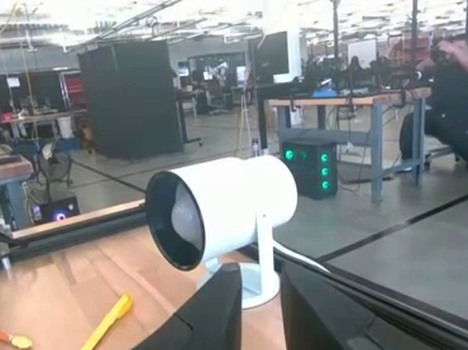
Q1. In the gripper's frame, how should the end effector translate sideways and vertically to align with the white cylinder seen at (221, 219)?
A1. left by 1.2 centimetres / down by 9.4 centimetres

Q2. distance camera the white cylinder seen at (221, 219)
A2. 41.4 centimetres

